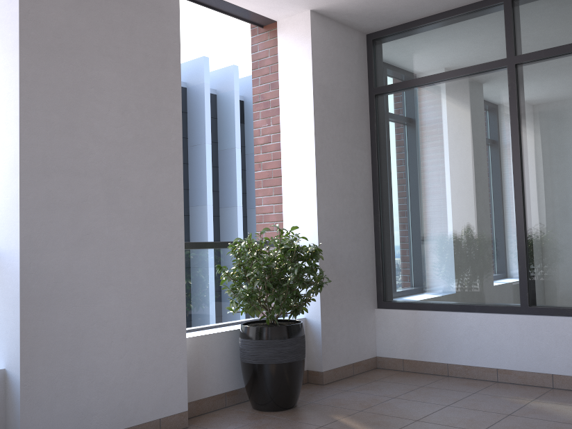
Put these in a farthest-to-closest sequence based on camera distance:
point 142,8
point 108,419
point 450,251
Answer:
point 450,251 > point 142,8 > point 108,419

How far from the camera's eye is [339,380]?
4.81m

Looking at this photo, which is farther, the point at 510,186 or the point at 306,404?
the point at 510,186

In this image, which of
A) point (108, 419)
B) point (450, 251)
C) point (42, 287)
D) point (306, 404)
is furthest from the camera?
point (450, 251)

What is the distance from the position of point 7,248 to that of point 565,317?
354 centimetres

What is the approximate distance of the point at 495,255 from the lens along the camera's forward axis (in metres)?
4.61

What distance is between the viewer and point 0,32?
3170mm

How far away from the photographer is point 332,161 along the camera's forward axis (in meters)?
4.91

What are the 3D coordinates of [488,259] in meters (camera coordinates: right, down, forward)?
(1.54, 0.35, 4.65)

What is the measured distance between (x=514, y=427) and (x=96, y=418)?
2.26 metres

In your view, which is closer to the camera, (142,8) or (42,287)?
(42,287)

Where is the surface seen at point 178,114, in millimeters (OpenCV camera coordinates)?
(-651, -610, 3757)

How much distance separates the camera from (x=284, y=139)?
496cm

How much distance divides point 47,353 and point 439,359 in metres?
3.00

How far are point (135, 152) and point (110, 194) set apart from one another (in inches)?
11.8

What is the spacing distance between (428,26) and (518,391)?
2920mm

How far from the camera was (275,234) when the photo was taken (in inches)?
197

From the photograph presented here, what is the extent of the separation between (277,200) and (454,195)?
1.41 m

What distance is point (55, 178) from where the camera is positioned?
10.3 feet

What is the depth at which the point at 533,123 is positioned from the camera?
4.44m

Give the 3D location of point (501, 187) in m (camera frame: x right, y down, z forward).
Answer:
(1.63, -0.20, 4.59)

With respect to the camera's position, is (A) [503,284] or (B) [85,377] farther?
(A) [503,284]

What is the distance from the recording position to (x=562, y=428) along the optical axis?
3.34 meters
